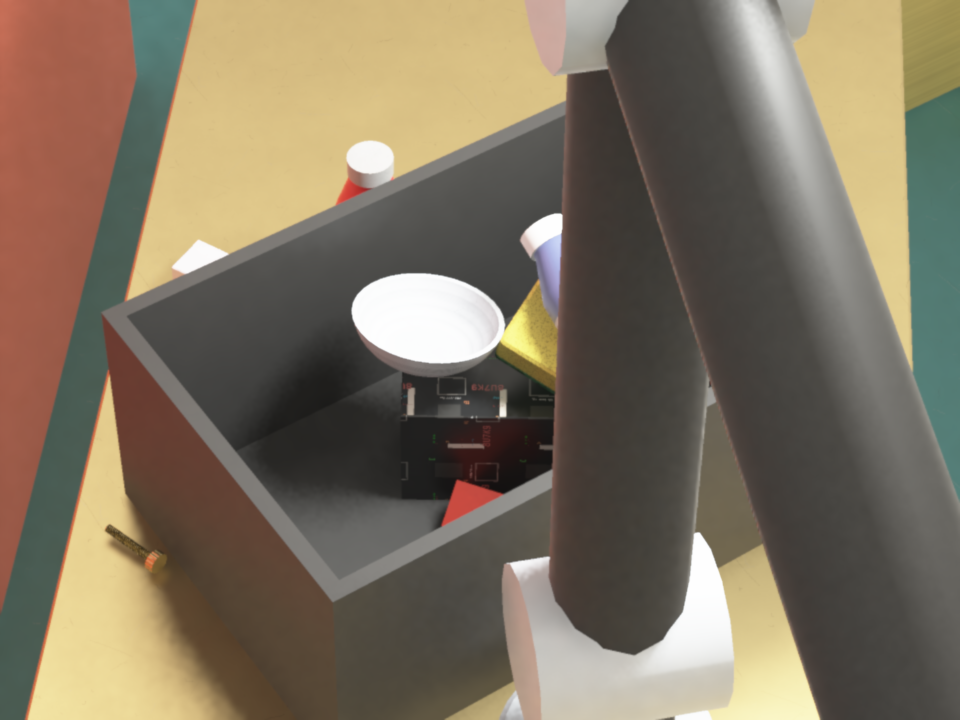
Point [821, 394] has a depth from the camera of 1.03 m.
Point [402, 44] appears at a camera distance of 2.05 m.
Of point [77, 479] and the bowl near [427, 324], nearest the camera position is the bowl near [427, 324].
In this image, the depth of the bolt near [151, 559] is roughly 1.70 m.
Looking through the camera, point [449, 464] is about 1.72 m away.
Measured point to point, the bolt near [151, 559] and the bowl near [427, 324] are 0.23 m apart.
The Euclidean distance from point [411, 397] to point [77, 479] measures 1.23 m.
